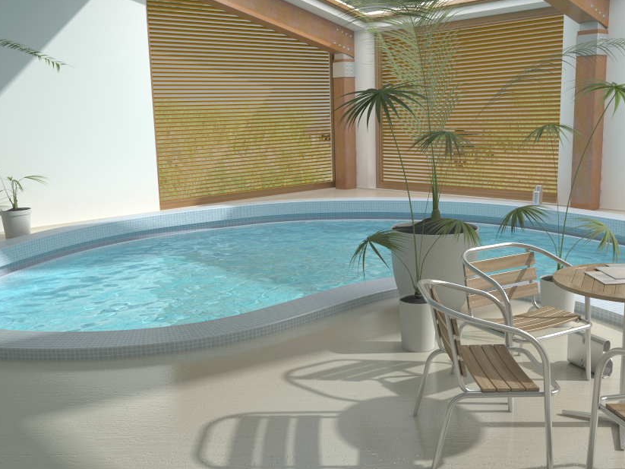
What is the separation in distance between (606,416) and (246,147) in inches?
624

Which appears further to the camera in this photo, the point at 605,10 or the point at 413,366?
the point at 605,10

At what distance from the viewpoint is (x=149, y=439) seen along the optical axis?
324 cm

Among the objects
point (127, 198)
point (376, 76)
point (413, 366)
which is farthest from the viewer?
point (376, 76)

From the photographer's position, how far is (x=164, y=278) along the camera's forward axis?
7.59 meters

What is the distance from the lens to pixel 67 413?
11.6ft

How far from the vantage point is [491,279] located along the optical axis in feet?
11.7

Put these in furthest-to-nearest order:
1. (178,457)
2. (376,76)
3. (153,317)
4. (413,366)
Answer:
(376,76), (153,317), (413,366), (178,457)

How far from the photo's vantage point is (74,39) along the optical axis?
983cm

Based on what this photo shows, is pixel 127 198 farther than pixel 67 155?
Yes

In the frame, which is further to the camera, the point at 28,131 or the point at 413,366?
the point at 28,131

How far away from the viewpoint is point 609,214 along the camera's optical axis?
900cm

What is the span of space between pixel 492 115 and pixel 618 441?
9.18 meters

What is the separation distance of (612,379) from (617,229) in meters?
5.37

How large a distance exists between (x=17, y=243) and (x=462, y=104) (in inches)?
306

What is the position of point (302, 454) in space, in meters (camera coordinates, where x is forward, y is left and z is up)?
(3.07, 0.05, -1.00)

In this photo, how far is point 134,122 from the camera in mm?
10616

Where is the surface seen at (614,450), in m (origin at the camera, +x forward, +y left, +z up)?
(3.04, -1.36, -0.97)

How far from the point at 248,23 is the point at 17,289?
23.4ft

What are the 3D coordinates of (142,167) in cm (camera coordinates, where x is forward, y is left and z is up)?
(1079, 274, 107)

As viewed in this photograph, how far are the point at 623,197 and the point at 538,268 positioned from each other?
303 cm

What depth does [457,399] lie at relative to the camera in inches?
112

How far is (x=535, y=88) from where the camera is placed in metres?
11.0
